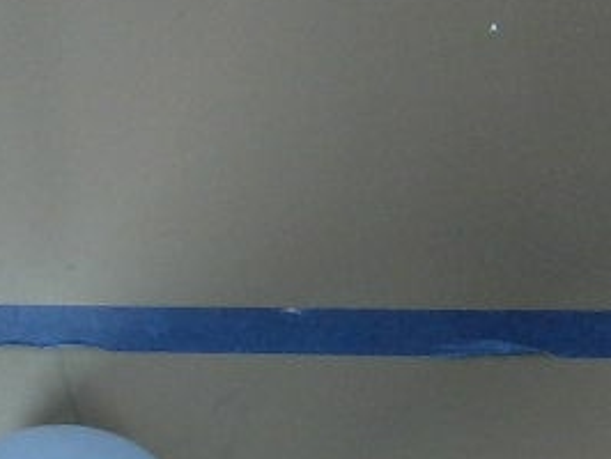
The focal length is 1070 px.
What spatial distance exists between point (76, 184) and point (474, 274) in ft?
0.27

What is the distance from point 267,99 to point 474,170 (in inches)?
1.69

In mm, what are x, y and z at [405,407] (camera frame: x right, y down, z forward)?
(21, 37, 222)

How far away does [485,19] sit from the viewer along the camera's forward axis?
215 mm

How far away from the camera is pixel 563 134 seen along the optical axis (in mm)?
218

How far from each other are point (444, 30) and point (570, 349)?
0.224 ft

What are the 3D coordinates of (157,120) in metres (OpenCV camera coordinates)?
(-0.030, -0.022, 0.215)

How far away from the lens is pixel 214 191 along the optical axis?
0.22 m

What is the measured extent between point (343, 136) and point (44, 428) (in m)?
0.08

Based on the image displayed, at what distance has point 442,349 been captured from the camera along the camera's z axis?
22.1 centimetres

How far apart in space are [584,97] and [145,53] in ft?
0.28

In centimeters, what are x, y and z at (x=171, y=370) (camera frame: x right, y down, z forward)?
(-2.8, 2.9, 22.0)

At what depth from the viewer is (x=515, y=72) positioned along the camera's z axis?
21.7 centimetres

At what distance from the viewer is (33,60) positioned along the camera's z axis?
21.4 centimetres

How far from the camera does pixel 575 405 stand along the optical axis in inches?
8.79

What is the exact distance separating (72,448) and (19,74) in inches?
3.02

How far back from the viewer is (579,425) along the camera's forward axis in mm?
224

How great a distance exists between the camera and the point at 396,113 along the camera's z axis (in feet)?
0.71
